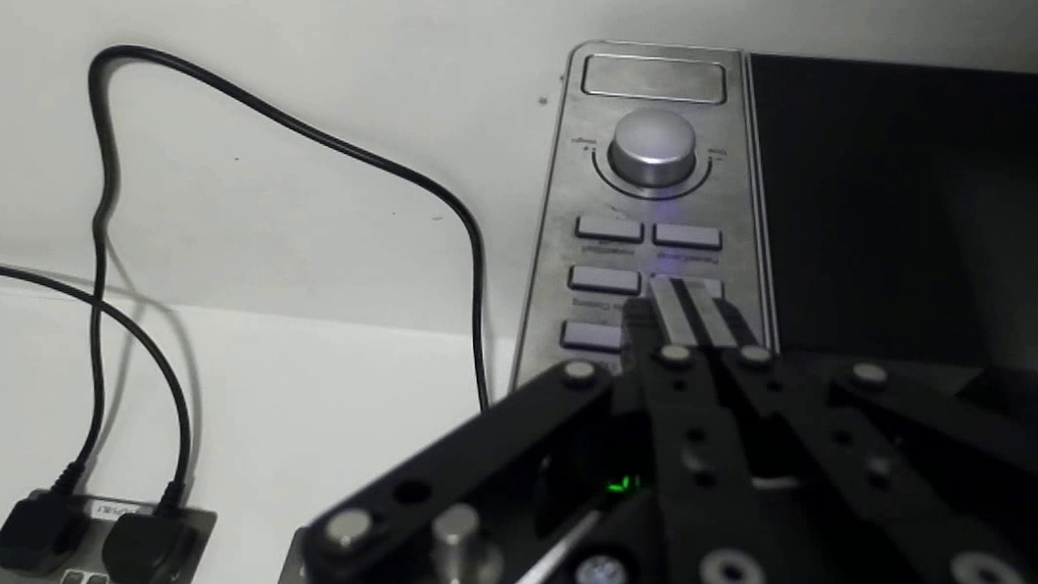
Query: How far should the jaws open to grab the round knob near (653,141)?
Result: About 3.1 centimetres
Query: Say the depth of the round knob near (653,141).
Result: About 24.6 centimetres
